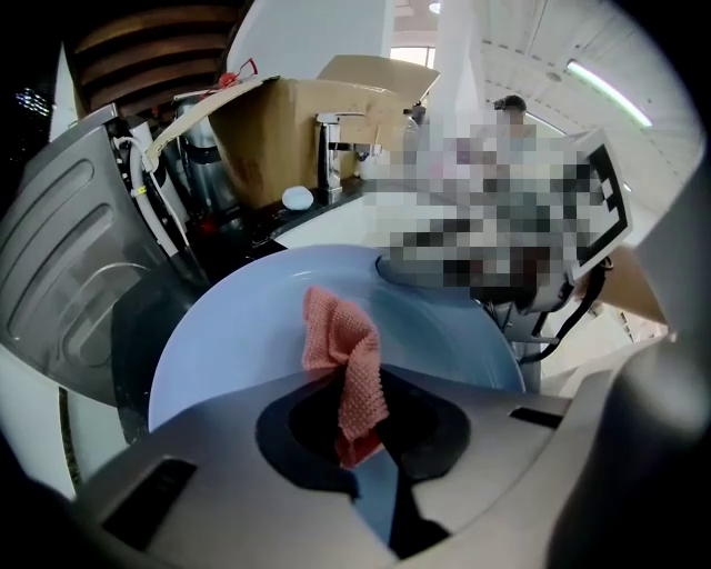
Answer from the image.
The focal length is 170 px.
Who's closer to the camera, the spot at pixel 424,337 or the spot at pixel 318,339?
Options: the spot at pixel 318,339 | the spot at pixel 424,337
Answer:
the spot at pixel 318,339
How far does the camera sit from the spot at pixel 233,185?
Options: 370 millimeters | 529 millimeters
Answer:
529 millimeters
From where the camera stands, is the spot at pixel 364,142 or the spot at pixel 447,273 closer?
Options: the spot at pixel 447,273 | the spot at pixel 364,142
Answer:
the spot at pixel 447,273
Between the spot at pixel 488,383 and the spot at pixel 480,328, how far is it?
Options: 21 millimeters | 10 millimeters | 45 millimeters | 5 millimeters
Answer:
45 millimeters
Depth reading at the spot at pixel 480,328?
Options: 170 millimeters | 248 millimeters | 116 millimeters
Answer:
116 millimeters
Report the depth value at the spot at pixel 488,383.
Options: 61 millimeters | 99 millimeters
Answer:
99 millimeters
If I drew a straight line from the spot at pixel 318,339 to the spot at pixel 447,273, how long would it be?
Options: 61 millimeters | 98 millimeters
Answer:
98 millimeters
